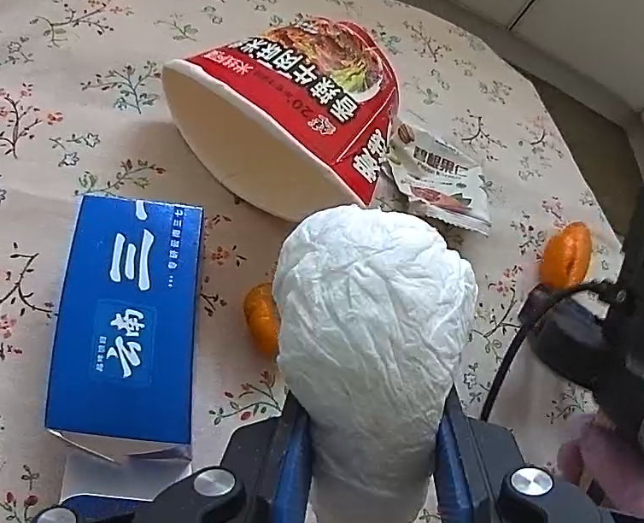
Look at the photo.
- What's the range from the camera to the spot at column 120, row 383, in cm? Round it. Answer in a sentence.
- The spot at column 120, row 383 appears at a camera distance of 18 centimetres.
- What's the range from the camera to the spot at column 57, row 5, in cm? Round it. Answer in a sentence.
- The spot at column 57, row 5 appears at a camera distance of 31 centimetres.
- What's the range from the camera to the spot at column 52, row 102, in cm? Round it. Answer in a sentence.
- The spot at column 52, row 102 appears at a camera distance of 28 centimetres.
- What's the range from the camera to the spot at column 344, row 482, in cm? Round it. Answer in a sentence.
- The spot at column 344, row 482 appears at a camera distance of 11 centimetres.
- What's the range from the camera to the spot at column 30, row 89, in cm? Round it. Answer in a sentence.
- The spot at column 30, row 89 appears at a camera distance of 28 centimetres.
- What's the range from the camera to the spot at column 494, row 332, in cm? Round it. Answer in a sentence.
- The spot at column 494, row 332 appears at a camera distance of 31 centimetres.
- Depth of the spot at column 11, row 299 from the viewer, in cm? Round it. Answer in a sentence.
- The spot at column 11, row 299 appears at a camera distance of 22 centimetres.
- Between the spot at column 11, row 299 and the spot at column 344, row 482, what's the distance, in cm? Round it. Answer in a sentence.
- Measured in 3D, the distance from the spot at column 11, row 299 to the spot at column 344, row 482 is 19 centimetres.
